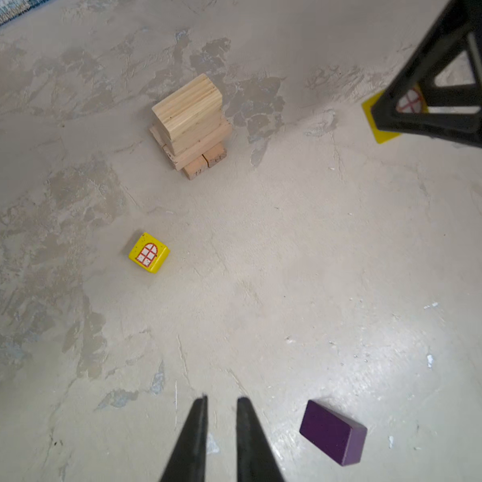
[request] Tell me whether the purple block is above or below the gripper axis in the wrist view, and how far. Answer in a sentence.
[reply] Offset is 0.161 m down.
[request] Is the gripper's aim off the yellow cube seen at column 148, row 253 by no more than 0.04 m? Reply YES or NO.
[reply] NO
[request] In the direction the gripper is pointing, how far off is the purple block? Tell me briefly.
[reply] The purple block: 0.073 m.
[request] fingertips to the yellow cube seen at column 148, row 253, forward component along the tool axis only? Tell me briefly.
[reply] 0.172 m forward.
[request] If the gripper were to line up with the purple block, would it shift left or right? Tell me briefly.
[reply] right
